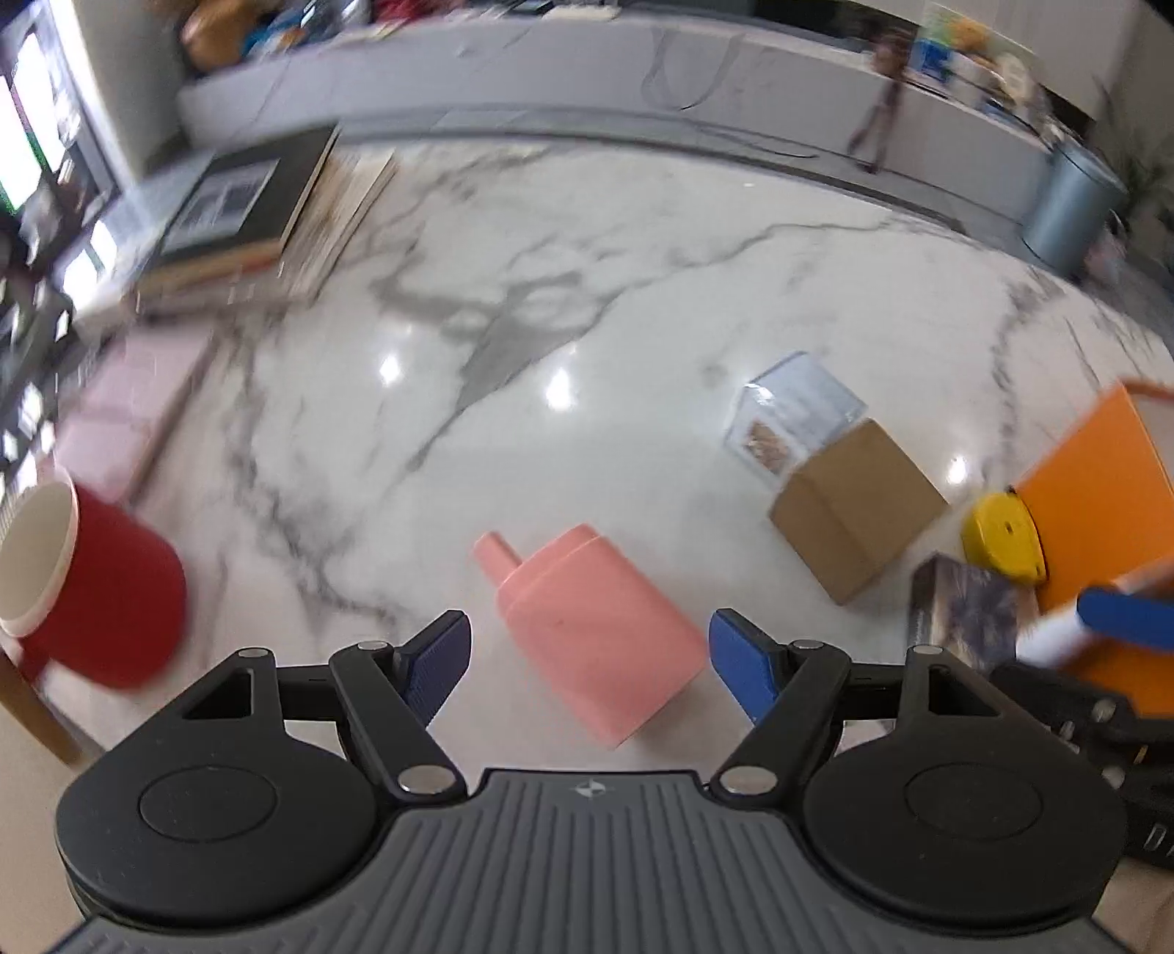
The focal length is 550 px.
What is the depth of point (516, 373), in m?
0.302
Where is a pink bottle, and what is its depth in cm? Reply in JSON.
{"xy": [588, 632], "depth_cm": 17.4}
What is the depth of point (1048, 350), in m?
0.336
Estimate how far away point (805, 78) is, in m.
1.115
